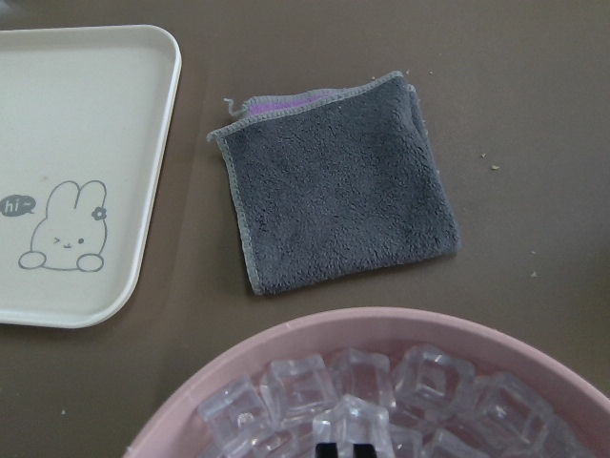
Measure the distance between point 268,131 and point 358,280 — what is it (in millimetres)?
111

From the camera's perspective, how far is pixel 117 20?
34.9 cm

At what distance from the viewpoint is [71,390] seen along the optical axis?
25.8cm

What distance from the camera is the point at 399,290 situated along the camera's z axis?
252 mm

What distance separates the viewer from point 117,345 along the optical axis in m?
0.263

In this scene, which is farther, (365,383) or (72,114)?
(72,114)

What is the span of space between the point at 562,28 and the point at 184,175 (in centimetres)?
27.2

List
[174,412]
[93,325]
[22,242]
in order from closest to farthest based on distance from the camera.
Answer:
[174,412], [93,325], [22,242]

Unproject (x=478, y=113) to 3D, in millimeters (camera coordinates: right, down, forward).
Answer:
(111, -73, 282)

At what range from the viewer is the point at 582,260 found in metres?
0.244

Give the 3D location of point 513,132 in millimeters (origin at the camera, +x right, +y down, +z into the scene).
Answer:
(129, -60, 275)

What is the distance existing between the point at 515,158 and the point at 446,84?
67mm

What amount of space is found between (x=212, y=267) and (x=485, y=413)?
0.554 ft

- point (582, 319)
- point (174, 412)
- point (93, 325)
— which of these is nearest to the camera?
point (174, 412)

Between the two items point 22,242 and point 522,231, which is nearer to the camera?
point 522,231

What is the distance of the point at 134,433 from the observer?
24.5 centimetres

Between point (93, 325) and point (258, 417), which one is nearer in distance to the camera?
point (258, 417)

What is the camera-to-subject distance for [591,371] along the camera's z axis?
0.225m

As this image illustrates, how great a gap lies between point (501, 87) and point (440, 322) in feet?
0.627

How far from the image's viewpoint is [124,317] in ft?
0.880

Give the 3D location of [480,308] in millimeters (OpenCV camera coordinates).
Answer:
(96, 45, 243)

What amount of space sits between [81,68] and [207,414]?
0.289 meters

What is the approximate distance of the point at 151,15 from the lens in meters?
0.346
